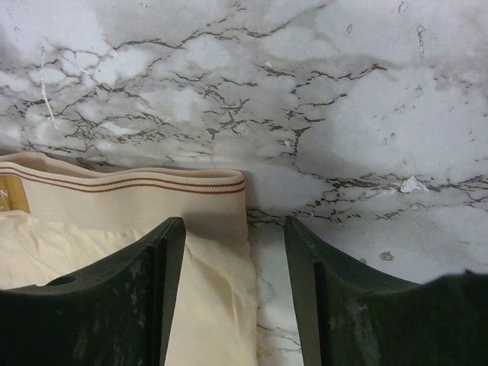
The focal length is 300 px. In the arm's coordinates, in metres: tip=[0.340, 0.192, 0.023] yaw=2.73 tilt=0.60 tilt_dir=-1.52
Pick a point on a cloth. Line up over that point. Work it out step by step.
Cloth: pixel (69, 215)
Spot straight below the gripper: (236, 222)
Gap right in the image ≈ -0.101 m
Gap up in the image ≈ -0.004 m
Image right, in the arm's axes = (cos(yaw), sin(yaw)) = (cos(2.73), sin(2.73)) = (-0.916, 0.400)
Image up, in the arm's axes = (-sin(yaw), cos(yaw)) = (-0.400, -0.916)
Move = gap right × image right + gap up × image up = -0.101 × (-0.916, 0.400) + (-0.004) × (-0.400, -0.916) = (0.094, -0.037) m
Target = tip + move = (0.340, 0.192) + (0.094, -0.037) = (0.434, 0.155) m
Distance to move = √(0.094² + (-0.037)²) = 0.101 m
Lined up before moving (within 0.02 m)? 0.101 ≥ 0.02, so no
